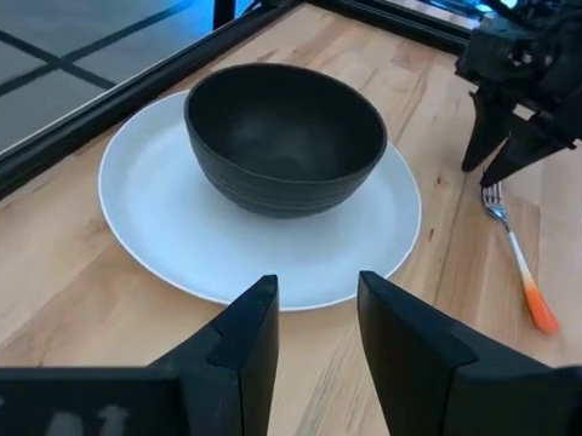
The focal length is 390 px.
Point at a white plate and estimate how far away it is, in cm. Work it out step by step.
Pixel: (207, 246)
Edge pixels: (99, 170), (410, 251)
Size in pixels = √((410 − 99)² + (251 − 170)²) = 321 px
Actual size ≈ 23.7 cm
Depth = focal length × actual size / size in pixels = 390 × 23.7 / 321 = 28.8 cm
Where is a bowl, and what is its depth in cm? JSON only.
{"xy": [289, 131], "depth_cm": 33.8}
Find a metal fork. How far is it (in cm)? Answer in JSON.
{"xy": [545, 320], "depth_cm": 29.4}
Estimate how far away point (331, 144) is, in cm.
32.7
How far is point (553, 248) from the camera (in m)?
0.351
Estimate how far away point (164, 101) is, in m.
0.361
